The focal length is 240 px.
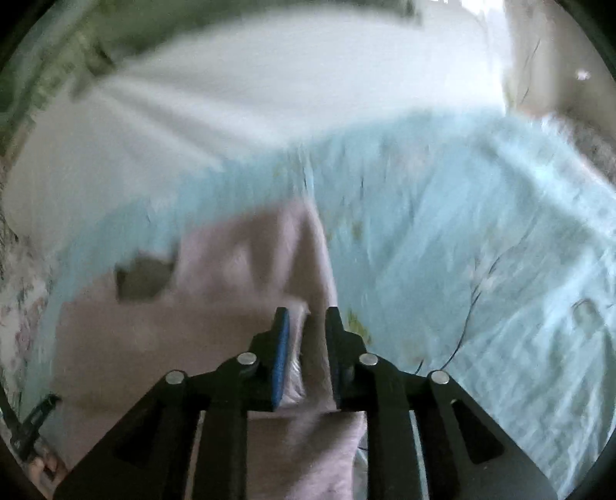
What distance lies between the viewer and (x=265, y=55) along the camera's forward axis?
10.45 inches

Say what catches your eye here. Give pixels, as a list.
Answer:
- garment [216, 308]

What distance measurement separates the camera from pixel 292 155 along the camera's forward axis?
14.57 inches

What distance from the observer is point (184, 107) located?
0.28 metres

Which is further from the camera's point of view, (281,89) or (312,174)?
(312,174)

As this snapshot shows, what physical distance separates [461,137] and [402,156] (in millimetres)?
172

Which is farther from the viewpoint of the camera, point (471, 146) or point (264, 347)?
point (471, 146)

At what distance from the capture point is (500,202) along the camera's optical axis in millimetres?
282

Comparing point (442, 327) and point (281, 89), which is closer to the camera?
point (442, 327)

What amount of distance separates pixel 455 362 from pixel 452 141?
1.367ft

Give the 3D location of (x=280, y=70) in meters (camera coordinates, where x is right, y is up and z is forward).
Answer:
(-0.039, 0.287, 0.283)

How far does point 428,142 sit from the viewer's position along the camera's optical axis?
376 millimetres

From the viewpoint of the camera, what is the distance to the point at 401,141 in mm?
373

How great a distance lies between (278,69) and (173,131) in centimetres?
19.4

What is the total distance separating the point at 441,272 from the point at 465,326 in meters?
0.07

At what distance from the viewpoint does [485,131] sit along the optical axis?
1.204ft

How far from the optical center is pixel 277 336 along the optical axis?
9.7 cm

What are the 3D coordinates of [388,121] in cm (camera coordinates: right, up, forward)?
(14.6, 23.6, 35.2)
